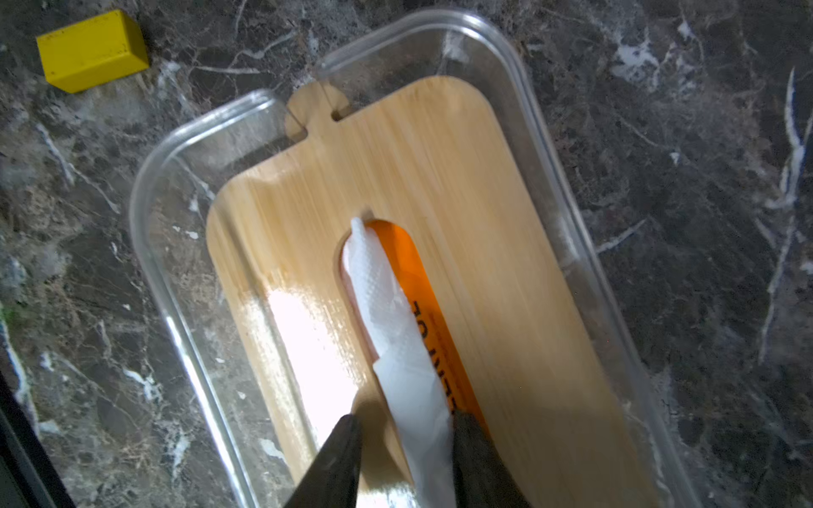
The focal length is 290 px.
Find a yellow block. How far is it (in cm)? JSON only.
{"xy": [94, 51], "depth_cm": 18.0}
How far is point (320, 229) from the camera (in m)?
0.097
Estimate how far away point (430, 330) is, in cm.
9.6
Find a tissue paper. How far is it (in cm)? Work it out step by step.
Pixel: (405, 369)
Edges: (375, 372), (428, 354)
Span in pixels = sqrt((428 - 375)^2 + (372 - 354)^2) = 56 px
Real span: about 1.8 cm
Depth = focal length * real span / span in pixels = 290 * 1.8 / 56 = 9.3 cm
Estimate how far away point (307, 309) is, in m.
0.097
